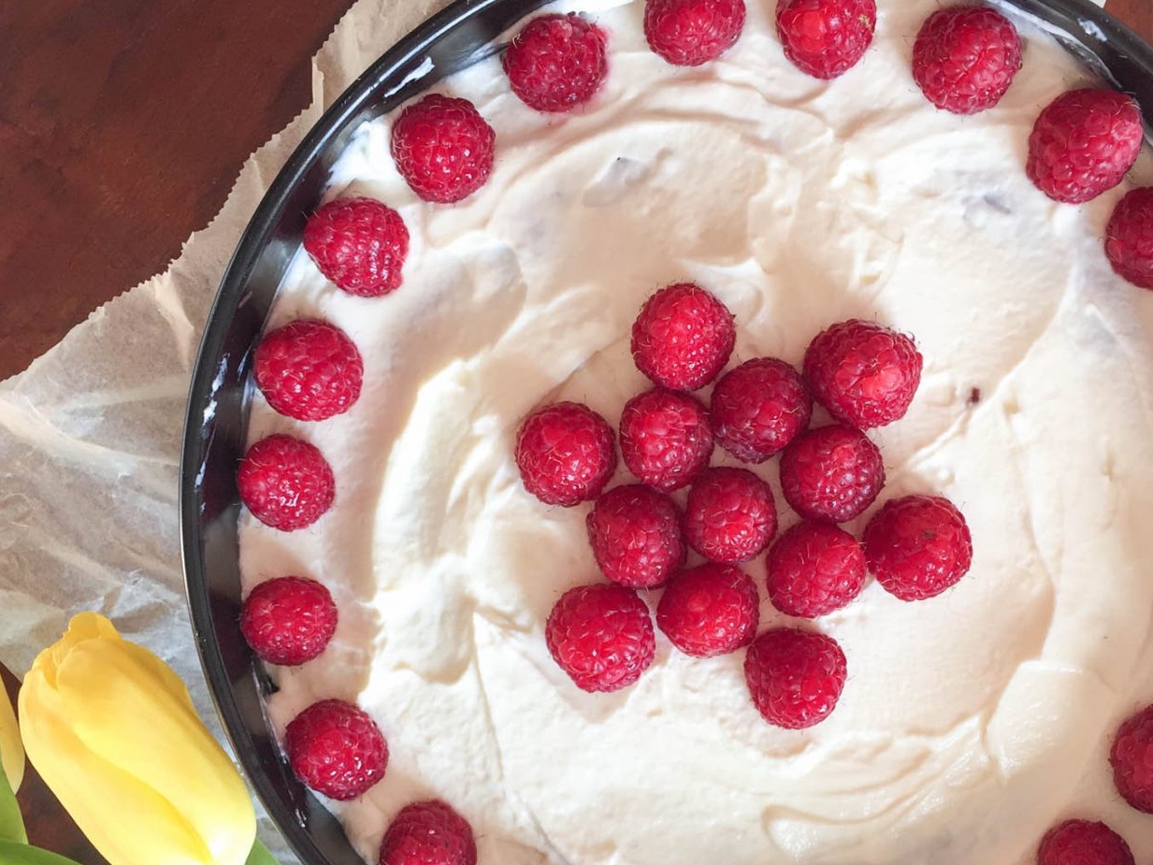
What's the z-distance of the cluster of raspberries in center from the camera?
Its depth is about 466 millimeters.
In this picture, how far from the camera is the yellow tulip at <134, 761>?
Roughly 442 millimeters.
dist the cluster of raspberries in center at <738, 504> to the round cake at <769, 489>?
That's roughly 16 millimeters.
